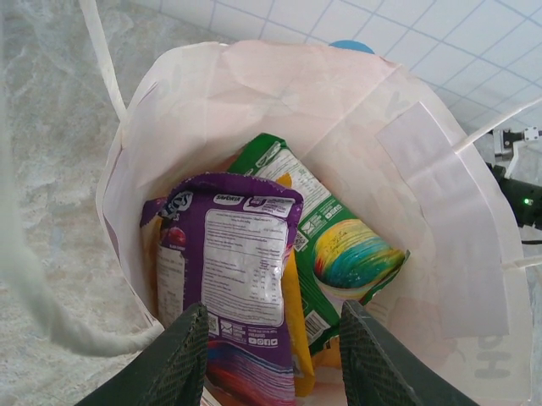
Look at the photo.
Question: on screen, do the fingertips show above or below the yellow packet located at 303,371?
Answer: above

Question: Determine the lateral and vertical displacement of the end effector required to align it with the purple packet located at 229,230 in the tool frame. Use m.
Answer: 0.026 metres to the left, 0.030 metres down

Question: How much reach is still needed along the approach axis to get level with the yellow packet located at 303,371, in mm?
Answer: 72 millimetres

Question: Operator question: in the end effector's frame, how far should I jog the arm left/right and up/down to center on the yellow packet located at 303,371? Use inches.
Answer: 0.8 inches to the right, 4.9 inches down

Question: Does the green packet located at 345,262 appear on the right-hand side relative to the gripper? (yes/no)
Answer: yes

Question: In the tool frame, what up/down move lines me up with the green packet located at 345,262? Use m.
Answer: 0.073 metres down

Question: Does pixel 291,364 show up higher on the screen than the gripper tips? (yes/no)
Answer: no

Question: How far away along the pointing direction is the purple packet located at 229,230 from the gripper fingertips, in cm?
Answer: 9.6 centimetres

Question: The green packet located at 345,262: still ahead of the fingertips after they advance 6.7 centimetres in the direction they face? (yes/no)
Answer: yes

